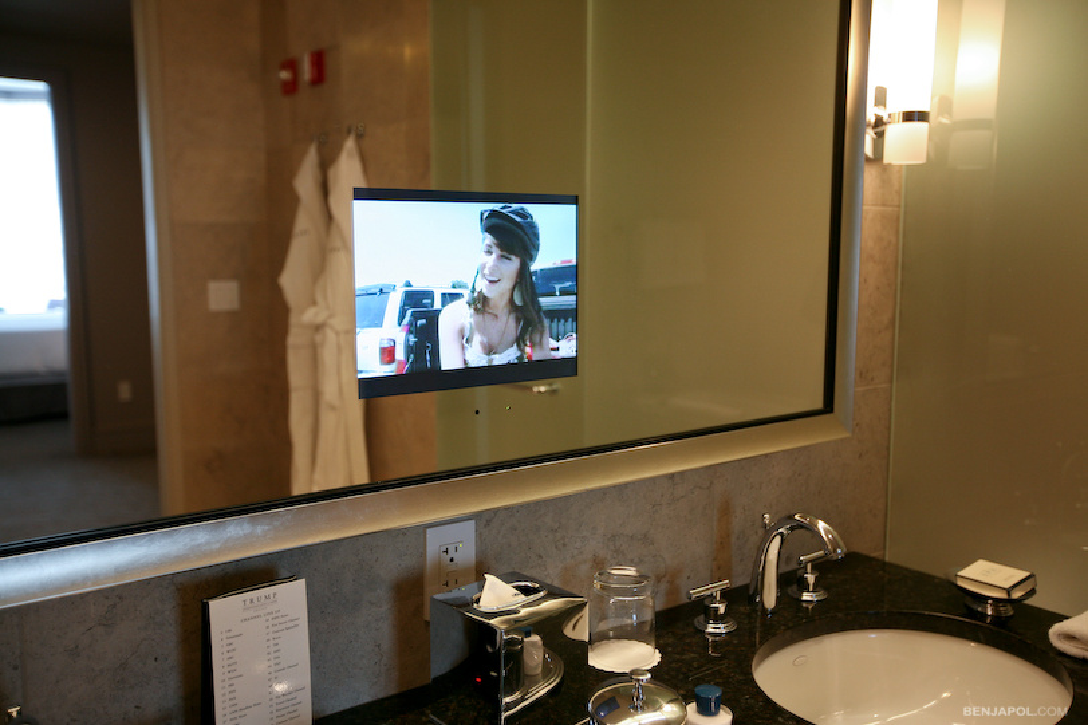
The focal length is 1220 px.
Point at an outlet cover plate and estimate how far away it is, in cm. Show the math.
Position in the image: (448, 559)
Edge pixels: (426, 619), (462, 521)
Size in pixels = sqrt((462 - 426)**2 + (619 - 521)**2) = 104 px
Real size ~ 10.7 cm
Distance from the camera = focal length * real size / size in pixels = 1220 * 10.7 / 104 = 125.5 cm
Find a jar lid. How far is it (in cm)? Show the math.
Position in the image: (637, 702)
Edge pixels: (590, 700), (685, 705)
Size in pixels = sqrt((685 - 590)**2 + (705 - 700)**2) = 95 px
Real size ~ 9.0 cm
Distance from the camera = focal length * real size / size in pixels = 1220 * 9.0 / 95 = 115.6 cm
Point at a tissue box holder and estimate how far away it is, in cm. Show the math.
Position in the image: (503, 642)
Edge pixels: (430, 651), (587, 630)
Size in pixels = sqrt((587 - 430)**2 + (651 - 630)**2) = 158 px
Real size ~ 15.1 cm
Distance from the camera = focal length * real size / size in pixels = 1220 * 15.1 / 158 = 116.6 cm
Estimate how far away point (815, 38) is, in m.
1.62
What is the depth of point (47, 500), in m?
1.03
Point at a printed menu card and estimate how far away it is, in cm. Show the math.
Position in the image: (257, 655)
Edge pixels: (252, 724), (263, 584)
Size in pixels = sqrt((263 - 252)**2 + (724 - 584)**2) = 140 px
Real size ~ 12.6 cm
Distance from the camera = focal length * real size / size in pixels = 1220 * 12.6 / 140 = 109.8 cm
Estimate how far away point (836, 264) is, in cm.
166.7
